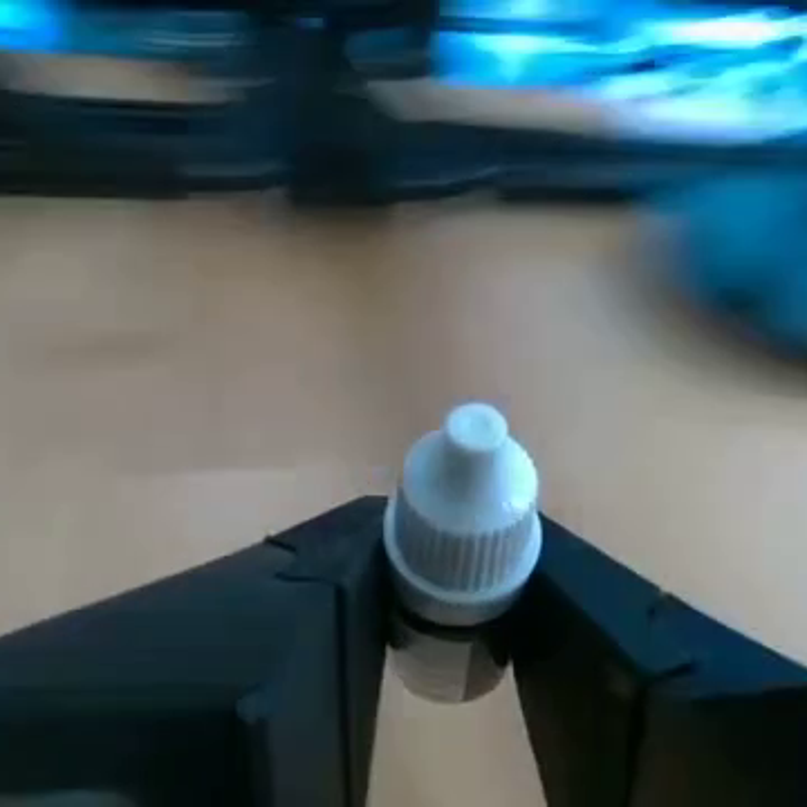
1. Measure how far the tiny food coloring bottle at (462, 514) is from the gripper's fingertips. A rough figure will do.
about 3 cm
